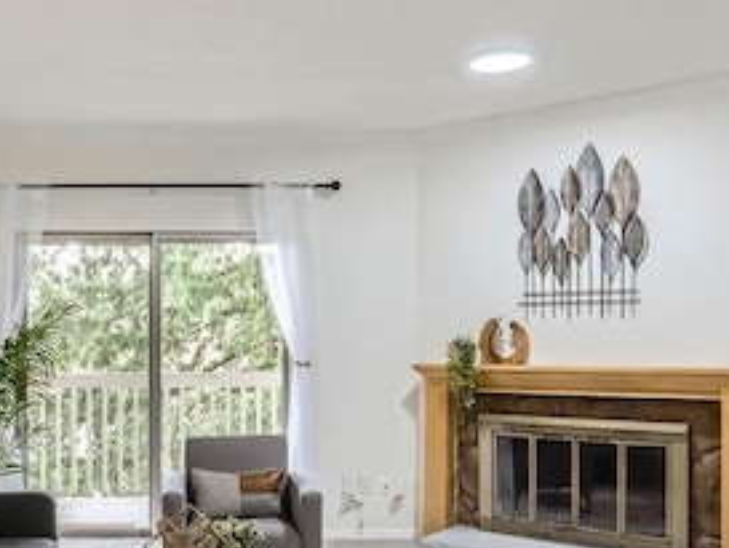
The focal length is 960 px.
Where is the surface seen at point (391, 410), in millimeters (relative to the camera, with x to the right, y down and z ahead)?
(148, 816, 5717)

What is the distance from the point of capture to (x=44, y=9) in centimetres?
352

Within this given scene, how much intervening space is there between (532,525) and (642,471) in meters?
0.65

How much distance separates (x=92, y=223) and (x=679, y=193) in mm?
3199

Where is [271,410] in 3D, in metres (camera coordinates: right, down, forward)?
(-0.58, 0.83, 5.77)

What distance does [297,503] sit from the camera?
13.6ft

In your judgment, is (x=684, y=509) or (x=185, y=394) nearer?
(x=684, y=509)

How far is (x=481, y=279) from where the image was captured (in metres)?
5.58

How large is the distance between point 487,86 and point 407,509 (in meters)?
2.47

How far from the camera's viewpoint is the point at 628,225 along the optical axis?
514 cm

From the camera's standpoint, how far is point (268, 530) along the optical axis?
4.03 metres

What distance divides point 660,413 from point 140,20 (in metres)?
3.11

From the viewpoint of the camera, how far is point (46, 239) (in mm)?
5561

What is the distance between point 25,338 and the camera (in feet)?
15.3

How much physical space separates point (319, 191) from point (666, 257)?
1.95 metres

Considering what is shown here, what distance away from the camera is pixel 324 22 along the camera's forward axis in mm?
3820

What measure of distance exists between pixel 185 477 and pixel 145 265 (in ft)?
5.49

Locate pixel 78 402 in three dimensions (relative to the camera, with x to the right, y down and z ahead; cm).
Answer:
(-173, 77, 559)

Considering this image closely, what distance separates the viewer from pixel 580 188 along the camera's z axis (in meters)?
5.29

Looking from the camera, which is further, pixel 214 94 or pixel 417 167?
pixel 417 167

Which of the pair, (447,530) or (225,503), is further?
(447,530)
